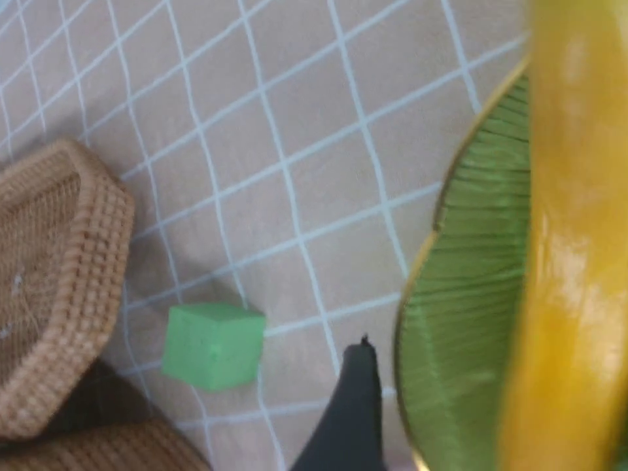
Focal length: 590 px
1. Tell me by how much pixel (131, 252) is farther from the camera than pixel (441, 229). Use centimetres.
Approximately 16.0 centimeters.
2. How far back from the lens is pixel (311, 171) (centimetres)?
Looks like 29.1 centimeters.
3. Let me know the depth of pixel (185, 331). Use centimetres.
The camera is 29.8 centimeters from pixel (185, 331).
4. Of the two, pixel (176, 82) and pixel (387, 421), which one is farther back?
The farther one is pixel (176, 82).
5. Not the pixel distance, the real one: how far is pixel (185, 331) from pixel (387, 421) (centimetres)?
I'd say 10.9 centimeters.
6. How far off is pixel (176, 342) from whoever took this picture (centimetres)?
30.1 centimeters.
